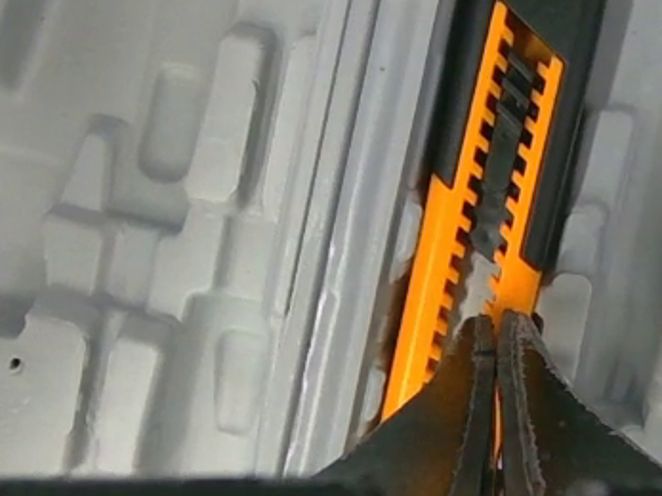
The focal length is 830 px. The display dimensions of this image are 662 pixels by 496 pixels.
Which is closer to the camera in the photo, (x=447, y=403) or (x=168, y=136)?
(x=447, y=403)

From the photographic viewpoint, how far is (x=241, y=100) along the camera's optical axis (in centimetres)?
17.1

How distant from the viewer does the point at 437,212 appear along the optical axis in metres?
0.150

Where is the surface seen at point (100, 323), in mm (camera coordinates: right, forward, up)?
(-46, 182, -15)

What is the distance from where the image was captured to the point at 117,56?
0.180 m

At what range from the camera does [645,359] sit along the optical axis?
0.485 feet

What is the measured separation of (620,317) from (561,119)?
0.040 m

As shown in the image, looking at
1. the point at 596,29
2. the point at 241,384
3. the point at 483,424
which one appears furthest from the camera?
the point at 241,384

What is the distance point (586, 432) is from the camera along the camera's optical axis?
0.284ft

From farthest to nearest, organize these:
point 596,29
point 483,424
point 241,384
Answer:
point 241,384 > point 596,29 > point 483,424

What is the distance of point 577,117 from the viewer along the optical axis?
0.146 meters

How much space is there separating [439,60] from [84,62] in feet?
0.251

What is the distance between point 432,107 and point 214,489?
0.402ft

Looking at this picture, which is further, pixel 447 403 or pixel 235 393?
pixel 235 393

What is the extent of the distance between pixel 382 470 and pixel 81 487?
4.7 centimetres

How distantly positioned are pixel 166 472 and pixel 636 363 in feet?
0.313

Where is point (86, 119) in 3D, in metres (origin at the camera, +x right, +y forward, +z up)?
(-0.049, 0.183, 0.027)

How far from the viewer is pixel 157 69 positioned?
0.177m

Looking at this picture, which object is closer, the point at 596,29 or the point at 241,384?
the point at 596,29

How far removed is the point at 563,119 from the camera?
145 mm

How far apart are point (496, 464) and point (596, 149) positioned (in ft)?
0.281

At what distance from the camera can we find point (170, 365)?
176mm

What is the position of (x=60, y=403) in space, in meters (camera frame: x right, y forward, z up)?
(-0.054, 0.184, -0.032)
